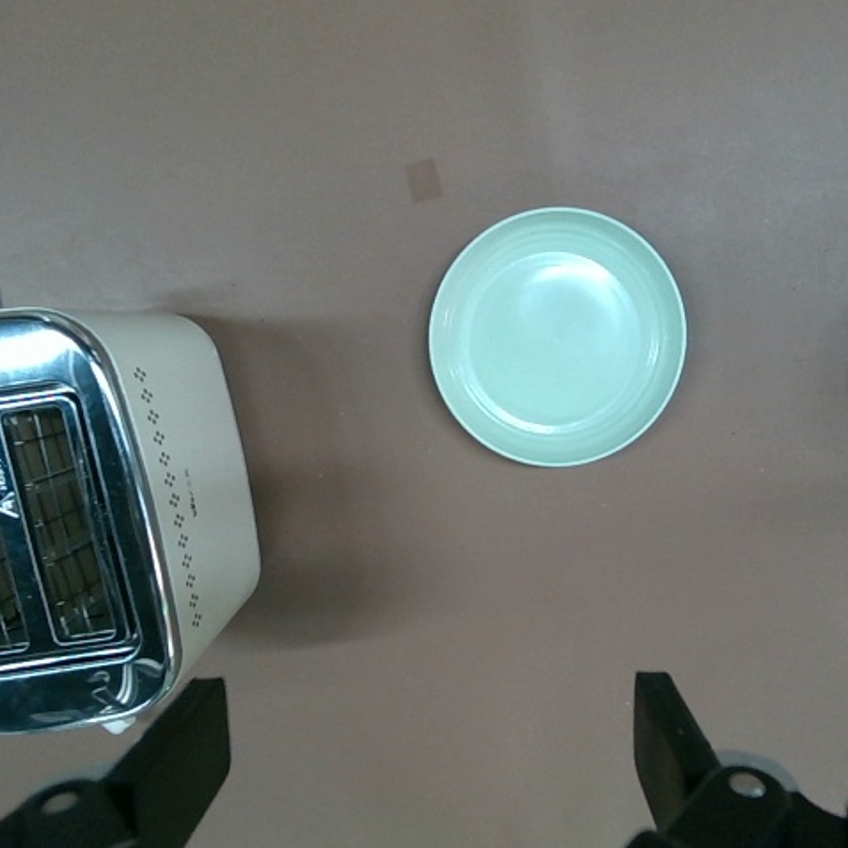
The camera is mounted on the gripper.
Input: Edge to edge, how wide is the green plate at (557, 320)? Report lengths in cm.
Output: I'd estimate 19.9 cm.
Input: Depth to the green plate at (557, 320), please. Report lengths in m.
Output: Around 0.546 m.
